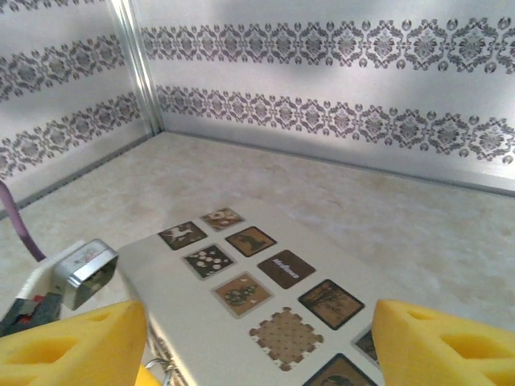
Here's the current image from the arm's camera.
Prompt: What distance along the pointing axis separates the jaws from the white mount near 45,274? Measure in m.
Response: Looks like 0.098m.

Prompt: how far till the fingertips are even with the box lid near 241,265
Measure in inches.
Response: Still 6.3in.

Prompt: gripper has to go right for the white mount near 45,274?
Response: No

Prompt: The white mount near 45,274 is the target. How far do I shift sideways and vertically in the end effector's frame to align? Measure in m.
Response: It's 0.142m to the left and 0.066m down in the gripper's frame.

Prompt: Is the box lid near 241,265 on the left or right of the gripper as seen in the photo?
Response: That's left.

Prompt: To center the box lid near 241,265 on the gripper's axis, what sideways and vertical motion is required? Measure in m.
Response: The alignment correction needed for the box lid near 241,265 in the end effector's frame is 0.014m to the left and 0.107m down.

